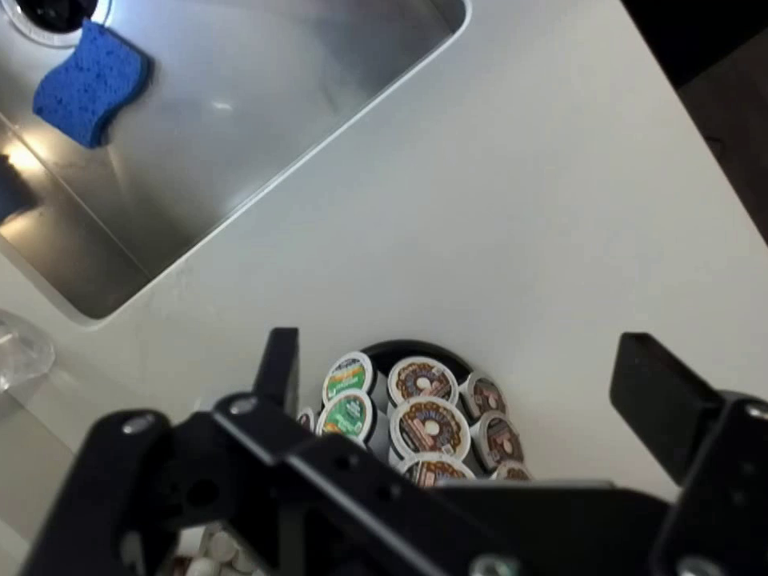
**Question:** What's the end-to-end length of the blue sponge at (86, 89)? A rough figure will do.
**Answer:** The overall length of the blue sponge at (86, 89) works out to 4 inches.

